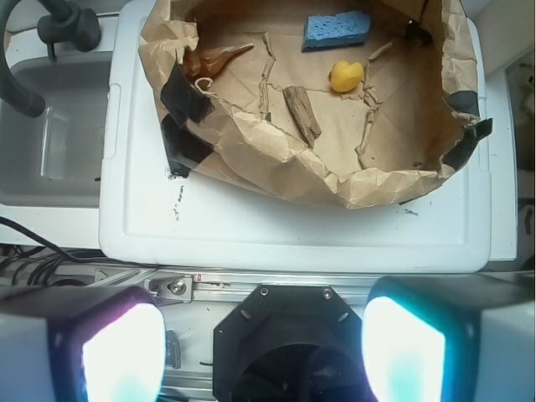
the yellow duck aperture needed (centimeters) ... 3.3
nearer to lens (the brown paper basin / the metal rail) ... brown paper basin
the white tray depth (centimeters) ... 27.9
